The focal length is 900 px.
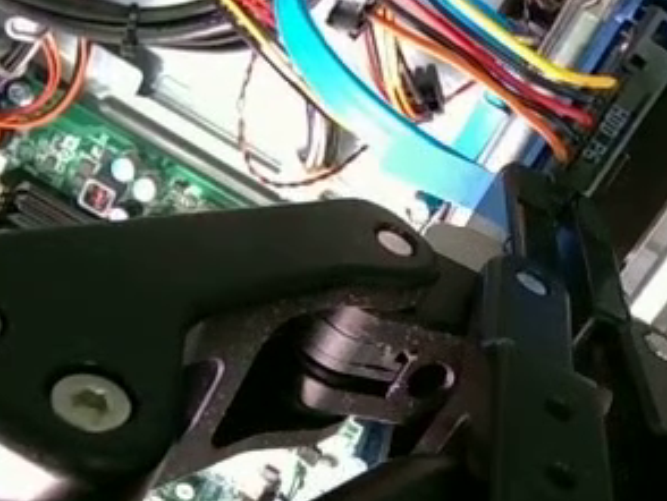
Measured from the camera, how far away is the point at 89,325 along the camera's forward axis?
0.080 m

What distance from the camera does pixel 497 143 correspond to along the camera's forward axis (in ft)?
0.568

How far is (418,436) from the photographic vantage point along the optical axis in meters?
0.117

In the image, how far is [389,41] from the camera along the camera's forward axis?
0.783 feet

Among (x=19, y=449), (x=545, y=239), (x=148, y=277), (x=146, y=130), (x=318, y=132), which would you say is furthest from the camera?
(x=146, y=130)

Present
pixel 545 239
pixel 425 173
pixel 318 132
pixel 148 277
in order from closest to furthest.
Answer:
pixel 148 277
pixel 545 239
pixel 425 173
pixel 318 132

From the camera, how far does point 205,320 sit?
88 mm

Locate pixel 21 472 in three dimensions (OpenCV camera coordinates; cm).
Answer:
(-2.2, 1.6, 6.9)

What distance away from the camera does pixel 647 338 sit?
0.123 metres

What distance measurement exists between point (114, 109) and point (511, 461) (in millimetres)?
280

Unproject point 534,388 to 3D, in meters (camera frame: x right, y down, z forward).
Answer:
(0.021, 0.015, 0.092)

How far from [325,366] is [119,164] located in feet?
0.754

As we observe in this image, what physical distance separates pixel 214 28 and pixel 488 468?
0.706 feet

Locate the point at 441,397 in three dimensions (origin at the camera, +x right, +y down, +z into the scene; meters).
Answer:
(0.014, 0.019, 0.116)

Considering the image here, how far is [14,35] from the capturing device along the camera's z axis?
29.2cm

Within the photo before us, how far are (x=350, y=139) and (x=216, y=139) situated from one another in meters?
0.049

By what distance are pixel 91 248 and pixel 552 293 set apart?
0.059 metres

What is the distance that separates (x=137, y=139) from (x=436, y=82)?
0.112 metres

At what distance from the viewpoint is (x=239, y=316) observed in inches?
3.65

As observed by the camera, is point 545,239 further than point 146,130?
No

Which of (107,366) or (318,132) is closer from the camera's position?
(107,366)

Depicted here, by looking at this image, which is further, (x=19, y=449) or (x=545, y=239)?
(x=545, y=239)

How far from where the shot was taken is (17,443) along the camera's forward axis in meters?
0.068
